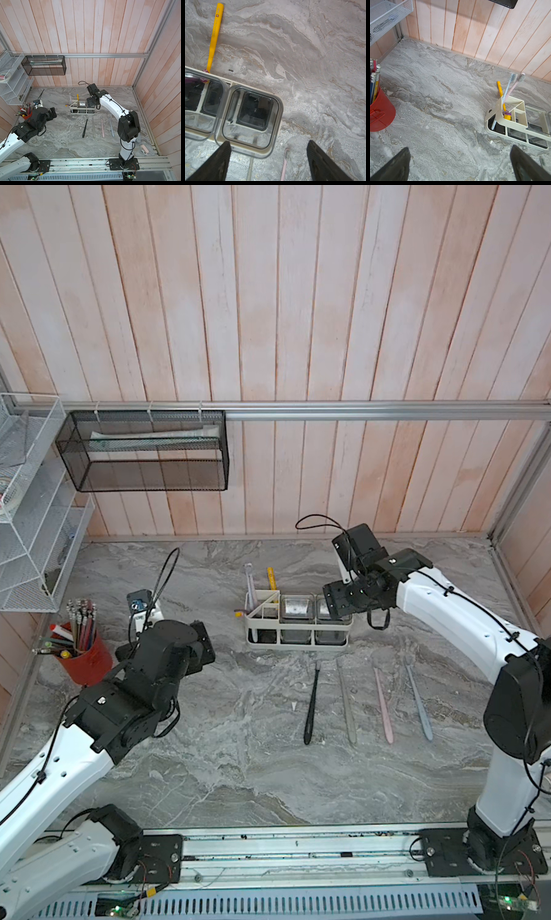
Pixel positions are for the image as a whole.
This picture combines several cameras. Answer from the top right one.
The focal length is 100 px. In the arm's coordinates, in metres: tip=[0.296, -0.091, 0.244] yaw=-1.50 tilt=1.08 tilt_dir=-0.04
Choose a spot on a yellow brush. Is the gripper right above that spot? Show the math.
Yellow brush: at (499, 89)
Going straight down, the gripper lands at: (443, 161)
Gap right in the image ≈ 0.220 m
Gap up in the image ≈ 0.248 m
Image right, in the arm's axes = (cos(yaw), sin(yaw)) = (cos(-1.50), sin(-1.50)) = (0.071, -0.997)
Image up, in the arm's axes = (-sin(yaw), cos(yaw)) = (0.997, 0.071)
Move = gap right × image right + gap up × image up = 0.220 × (0.071, -0.997) + 0.248 × (0.997, 0.071) = (0.263, -0.202) m
New position = tip + move = (0.296, -0.091) + (0.263, -0.202) = (0.559, -0.293) m
Distance to move = √(0.263² + (-0.202)²) = 0.332 m
Lined up (within 0.02 m)? 0.332 ≥ 0.02, so no
